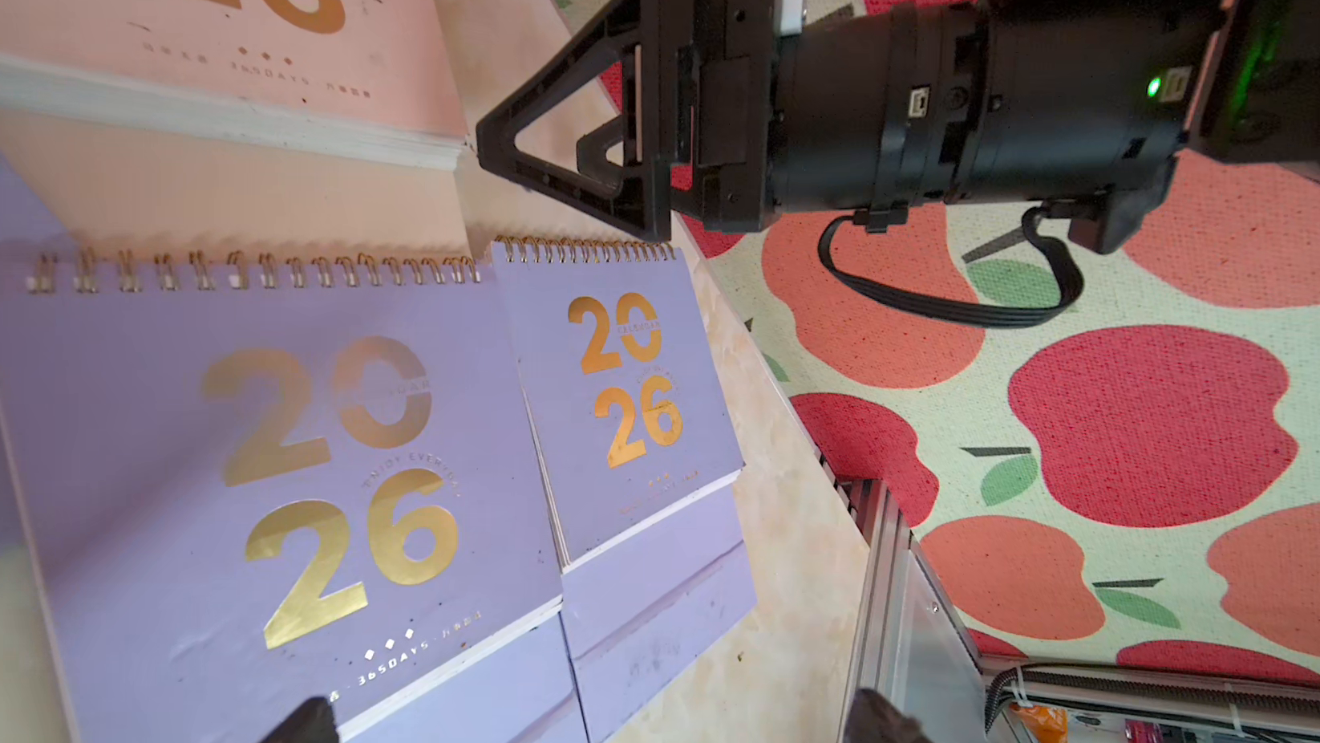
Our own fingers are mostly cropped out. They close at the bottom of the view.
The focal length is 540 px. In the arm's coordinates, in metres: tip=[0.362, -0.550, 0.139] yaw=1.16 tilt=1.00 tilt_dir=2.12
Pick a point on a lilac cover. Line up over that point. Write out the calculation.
Lilac cover: pixel (163, 601)
Spot straight below the gripper: (352, 657)
Error right in the picture ≈ -0.053 m
Error up in the picture ≈ 0.017 m
Picture right, in the arm's axes = (cos(yaw), sin(yaw)) = (cos(1.16), sin(1.16)) = (0.399, 0.917)
Picture up, in the arm's axes = (-sin(yaw), cos(yaw)) = (-0.917, 0.399)
Move = error right × picture right + error up × picture up = -0.053 × (0.399, 0.917) + 0.017 × (-0.917, 0.399) = (-0.037, -0.042) m
New position = tip + move = (0.362, -0.550) + (-0.037, -0.042) = (0.325, -0.592) m
Length of the move = √((-0.037)² + (-0.042)²) = 0.056 m
Lined up to begin with (within 0.02 m)? 0.056 ≥ 0.02, so no
